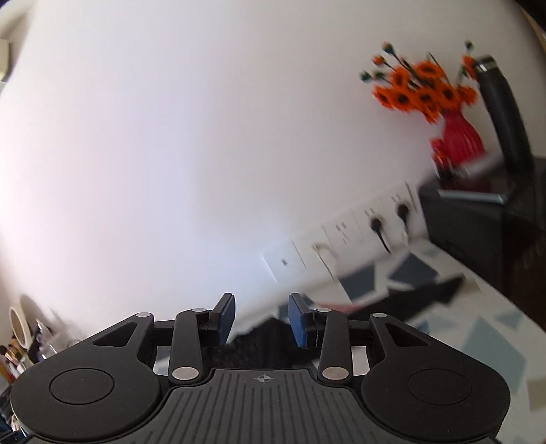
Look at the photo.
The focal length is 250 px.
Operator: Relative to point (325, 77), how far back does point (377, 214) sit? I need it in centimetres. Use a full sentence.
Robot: The extra depth of point (377, 214) over point (325, 77) is 8.0 centimetres.
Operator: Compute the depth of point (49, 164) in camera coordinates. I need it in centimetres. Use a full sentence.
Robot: The camera depth at point (49, 164) is 62.5 centimetres.
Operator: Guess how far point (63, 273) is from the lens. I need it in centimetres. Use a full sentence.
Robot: Measured from the camera, point (63, 273) is 73.6 centimetres away.
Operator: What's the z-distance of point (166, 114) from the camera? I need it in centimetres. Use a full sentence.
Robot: Point (166, 114) appears at a camera distance of 57.2 centimetres.
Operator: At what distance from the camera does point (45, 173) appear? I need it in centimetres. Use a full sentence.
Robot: The distance from the camera to point (45, 173) is 63.4 centimetres.
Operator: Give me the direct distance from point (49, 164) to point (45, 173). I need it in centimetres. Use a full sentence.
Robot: Between point (49, 164) and point (45, 173), the distance is 3.9 centimetres.
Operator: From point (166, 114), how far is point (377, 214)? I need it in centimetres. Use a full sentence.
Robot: Point (166, 114) and point (377, 214) sit about 60.3 centimetres from each other.
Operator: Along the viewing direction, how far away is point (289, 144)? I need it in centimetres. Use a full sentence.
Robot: Measured from the camera, point (289, 144) is 57.6 centimetres away.
